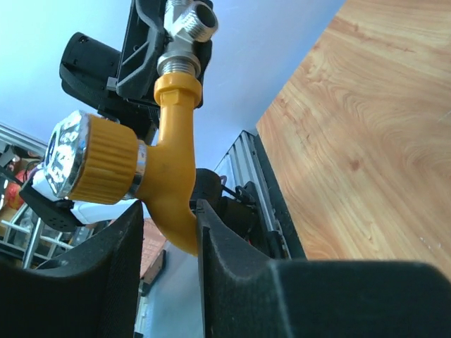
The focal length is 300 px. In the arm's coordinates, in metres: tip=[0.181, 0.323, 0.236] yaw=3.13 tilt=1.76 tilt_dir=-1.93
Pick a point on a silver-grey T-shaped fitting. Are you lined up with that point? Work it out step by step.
Silver-grey T-shaped fitting: pixel (189, 17)
Where the gripper would land if lowered vertically: right of the picture
Gap right in the picture ≈ 0.077 m (measured parallel to the ground, though from here the point appears left of the landing spot)
Gap up in the picture ≈ 0.064 m
Picture right, in the arm's axes = (cos(yaw), sin(yaw)) = (cos(3.13), sin(3.13)) = (-1.000, 0.012)
Picture up, in the arm's axes = (-sin(yaw), cos(yaw)) = (-0.012, -1.000)
Move = gap right · picture right + gap up · picture up = 0.077 · (-1.000, 0.012) + 0.064 · (-0.012, -1.000) = (-0.078, -0.063) m
New position = tip + move = (0.181, 0.323) + (-0.078, -0.063) = (0.103, 0.260) m
Distance to move = √((-0.078)² + (-0.063)²) = 0.100 m
Lined up (within 0.02 m)? 0.100 ≥ 0.02, so no
